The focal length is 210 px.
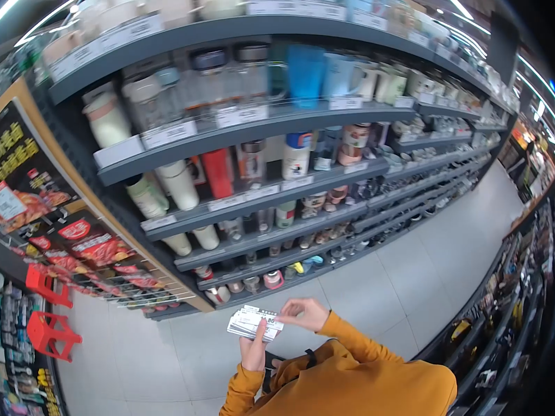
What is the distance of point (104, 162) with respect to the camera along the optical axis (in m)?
0.31

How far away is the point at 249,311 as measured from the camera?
412mm

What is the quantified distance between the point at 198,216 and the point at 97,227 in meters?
0.28

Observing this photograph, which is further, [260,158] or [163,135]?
[260,158]

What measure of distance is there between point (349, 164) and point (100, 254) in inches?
31.03

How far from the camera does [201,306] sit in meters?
1.25

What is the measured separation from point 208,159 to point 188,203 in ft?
0.57

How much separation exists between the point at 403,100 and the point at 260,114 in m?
0.46

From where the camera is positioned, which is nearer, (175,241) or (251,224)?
(175,241)

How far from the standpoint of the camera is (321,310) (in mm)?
407

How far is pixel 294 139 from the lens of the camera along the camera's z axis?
0.53 m

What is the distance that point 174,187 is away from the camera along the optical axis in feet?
1.70

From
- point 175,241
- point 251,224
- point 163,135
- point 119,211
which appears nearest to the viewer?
point 163,135

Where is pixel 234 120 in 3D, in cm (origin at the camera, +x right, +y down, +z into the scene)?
(-8.0, -17.2, 38.3)

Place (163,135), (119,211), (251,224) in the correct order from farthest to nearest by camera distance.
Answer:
(251,224)
(119,211)
(163,135)

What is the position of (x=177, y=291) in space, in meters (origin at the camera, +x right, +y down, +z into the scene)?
(-0.470, 0.404, 0.880)

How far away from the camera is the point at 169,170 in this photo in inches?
18.48

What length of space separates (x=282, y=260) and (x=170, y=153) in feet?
2.93

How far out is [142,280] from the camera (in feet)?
1.84

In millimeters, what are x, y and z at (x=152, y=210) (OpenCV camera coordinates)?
(-335, 5, 505)

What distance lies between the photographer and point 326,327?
0.39 metres

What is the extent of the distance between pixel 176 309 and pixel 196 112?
137.1cm

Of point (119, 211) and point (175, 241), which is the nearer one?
point (119, 211)
